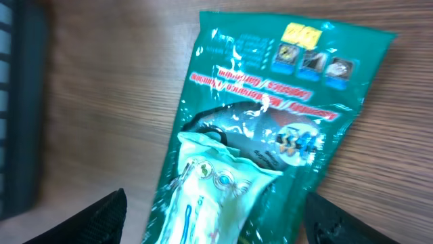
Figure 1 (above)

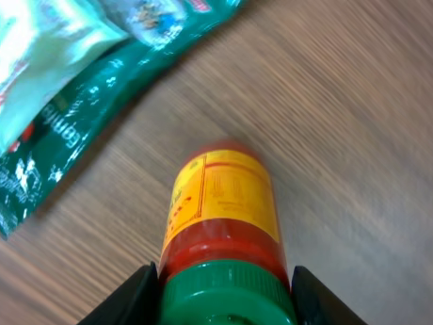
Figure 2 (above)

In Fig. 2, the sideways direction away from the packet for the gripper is right.
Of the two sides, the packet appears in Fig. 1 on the right.
